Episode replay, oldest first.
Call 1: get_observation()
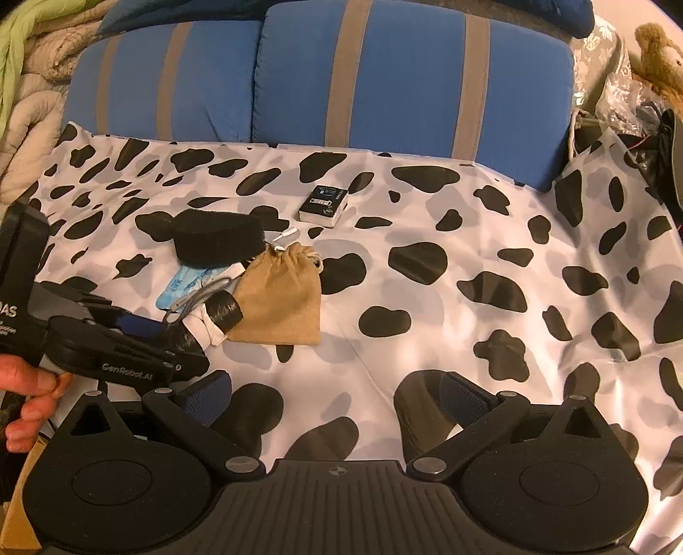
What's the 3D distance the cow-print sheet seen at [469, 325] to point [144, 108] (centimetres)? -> 74.9
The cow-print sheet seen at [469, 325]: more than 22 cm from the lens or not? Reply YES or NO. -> YES
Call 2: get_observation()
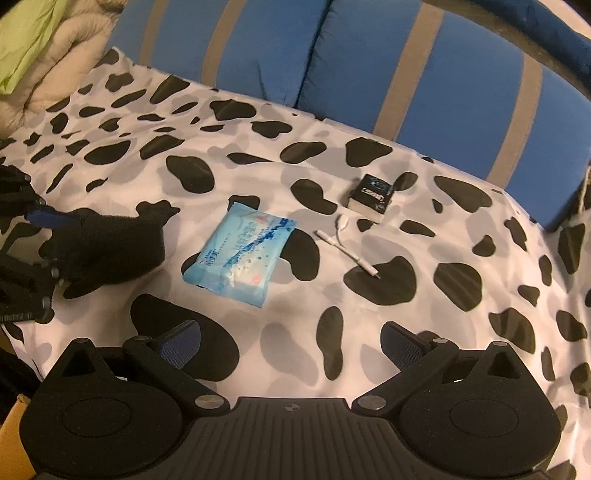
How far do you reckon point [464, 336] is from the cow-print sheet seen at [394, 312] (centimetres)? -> 8.3
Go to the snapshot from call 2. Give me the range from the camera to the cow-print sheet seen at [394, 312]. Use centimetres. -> 25.1
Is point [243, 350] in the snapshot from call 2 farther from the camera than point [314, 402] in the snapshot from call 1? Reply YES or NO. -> NO
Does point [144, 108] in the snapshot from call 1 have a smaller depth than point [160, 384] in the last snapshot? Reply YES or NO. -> NO
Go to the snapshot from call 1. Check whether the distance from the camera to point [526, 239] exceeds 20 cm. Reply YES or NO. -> YES
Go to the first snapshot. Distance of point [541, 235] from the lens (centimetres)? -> 38.9
